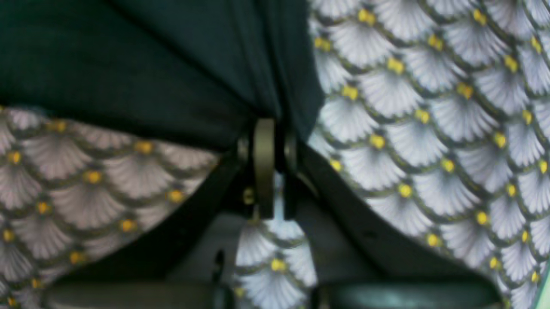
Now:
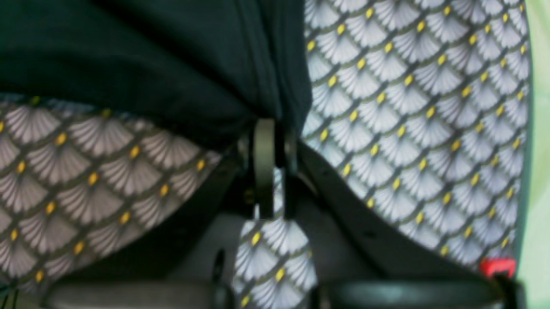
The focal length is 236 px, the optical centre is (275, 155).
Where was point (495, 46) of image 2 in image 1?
[520, 207]
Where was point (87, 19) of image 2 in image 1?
out of view
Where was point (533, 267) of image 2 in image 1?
out of view
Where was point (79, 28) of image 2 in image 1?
out of view
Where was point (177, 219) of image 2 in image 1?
on the gripper
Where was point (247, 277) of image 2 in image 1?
out of view
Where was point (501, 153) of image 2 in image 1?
out of view
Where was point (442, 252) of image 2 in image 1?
out of view
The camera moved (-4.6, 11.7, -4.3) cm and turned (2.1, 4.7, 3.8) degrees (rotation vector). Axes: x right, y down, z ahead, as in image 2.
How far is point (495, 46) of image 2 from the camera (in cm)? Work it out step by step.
Same point in image 1: (520, 207)
Lens distortion: small
Corrected for the turn = (520, 207) rotated by (-2.1, -4.7, -3.8) degrees = (487, 197)
Shift in y = 197 - 46 = 151 px
Pixels from centre = 197 - 155 = 42 px
Depth = (focal length · move down - pixels from centre · move ahead) / shift = (236 · 11.7 - 42 · (-4.3)) / 151 = (2761.2 - (-180.6)) / 151 = 2941.8 / 151 = 19.5 cm
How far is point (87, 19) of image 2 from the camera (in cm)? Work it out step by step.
Same point in image 1: out of view, so can't triangulate
Depth ≈ 12.4 cm
